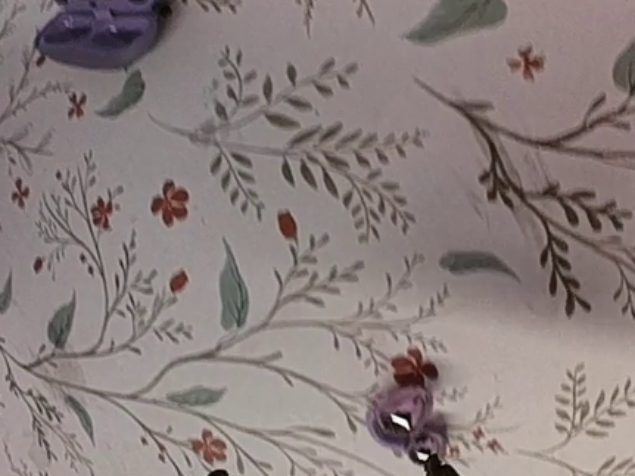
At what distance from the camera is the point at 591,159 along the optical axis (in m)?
0.13

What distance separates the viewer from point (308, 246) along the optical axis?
16.4 cm

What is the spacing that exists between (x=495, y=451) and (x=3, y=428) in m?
0.25

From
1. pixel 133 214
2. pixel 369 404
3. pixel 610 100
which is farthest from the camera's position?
pixel 133 214

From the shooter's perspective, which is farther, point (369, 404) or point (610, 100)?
point (369, 404)

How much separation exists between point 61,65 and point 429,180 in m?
0.17

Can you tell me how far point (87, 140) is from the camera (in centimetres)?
19.5

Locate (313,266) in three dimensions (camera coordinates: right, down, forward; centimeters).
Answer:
(-0.1, 0.9, 16.4)

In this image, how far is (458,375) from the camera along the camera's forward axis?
0.15m

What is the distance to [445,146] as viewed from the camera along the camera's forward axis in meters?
0.15

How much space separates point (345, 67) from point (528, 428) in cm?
13.1

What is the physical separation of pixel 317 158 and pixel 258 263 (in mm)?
41

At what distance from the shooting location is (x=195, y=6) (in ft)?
0.57

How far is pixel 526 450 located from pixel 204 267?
0.13m

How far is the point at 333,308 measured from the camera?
163mm

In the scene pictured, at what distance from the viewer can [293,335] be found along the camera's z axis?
16.8 centimetres

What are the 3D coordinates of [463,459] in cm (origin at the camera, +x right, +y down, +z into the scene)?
(4.8, 7.3, 15.1)

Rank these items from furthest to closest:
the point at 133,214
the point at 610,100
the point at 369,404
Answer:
the point at 133,214 > the point at 369,404 > the point at 610,100

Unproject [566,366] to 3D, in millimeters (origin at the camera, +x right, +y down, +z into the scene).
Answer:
(77, 40, 139)

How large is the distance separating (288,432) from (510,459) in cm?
7.8

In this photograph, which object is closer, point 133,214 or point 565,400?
point 565,400

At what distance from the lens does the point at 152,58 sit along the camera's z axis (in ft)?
0.59

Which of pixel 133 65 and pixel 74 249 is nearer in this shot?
pixel 133 65
